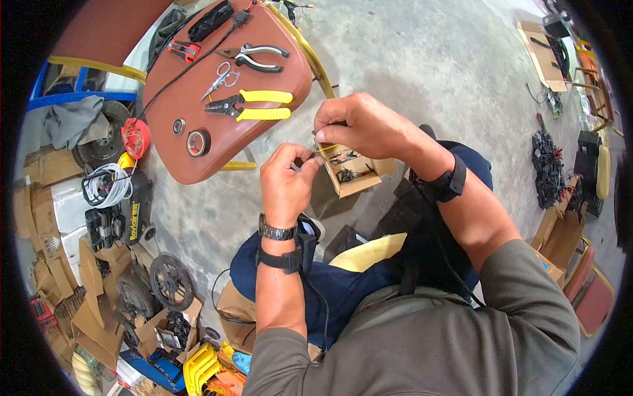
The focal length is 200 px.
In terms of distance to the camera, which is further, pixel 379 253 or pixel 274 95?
pixel 379 253

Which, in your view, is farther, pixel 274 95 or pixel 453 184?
pixel 274 95

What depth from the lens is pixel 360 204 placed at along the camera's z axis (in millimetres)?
788

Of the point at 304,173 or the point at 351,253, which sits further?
the point at 351,253

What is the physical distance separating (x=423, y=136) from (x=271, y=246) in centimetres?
26.3

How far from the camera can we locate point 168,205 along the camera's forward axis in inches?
36.87

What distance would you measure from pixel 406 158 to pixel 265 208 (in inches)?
8.21

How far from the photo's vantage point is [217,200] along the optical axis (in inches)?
35.00

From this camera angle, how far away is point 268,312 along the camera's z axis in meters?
0.301

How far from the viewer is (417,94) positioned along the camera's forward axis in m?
0.645

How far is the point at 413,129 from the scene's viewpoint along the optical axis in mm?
217

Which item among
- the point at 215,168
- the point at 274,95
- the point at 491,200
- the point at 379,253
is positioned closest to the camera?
the point at 491,200

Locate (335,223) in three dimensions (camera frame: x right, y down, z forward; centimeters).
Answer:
(5.9, 9.1, 83.5)

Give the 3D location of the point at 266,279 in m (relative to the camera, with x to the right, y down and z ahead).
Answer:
(-0.092, 0.129, 0.308)

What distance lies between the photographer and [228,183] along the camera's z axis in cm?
86.7

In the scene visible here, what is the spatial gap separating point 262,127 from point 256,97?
2.39 inches

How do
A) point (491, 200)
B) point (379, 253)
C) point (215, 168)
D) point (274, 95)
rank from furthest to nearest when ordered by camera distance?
point (379, 253) > point (215, 168) > point (274, 95) > point (491, 200)

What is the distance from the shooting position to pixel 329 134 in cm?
25.3

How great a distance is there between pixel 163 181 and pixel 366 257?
114.3 centimetres

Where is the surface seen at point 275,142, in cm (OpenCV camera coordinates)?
(-18.8, -23.9, 78.1)

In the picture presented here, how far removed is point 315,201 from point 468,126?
73.7 cm

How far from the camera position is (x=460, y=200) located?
221mm

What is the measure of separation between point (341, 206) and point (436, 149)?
1.969 ft
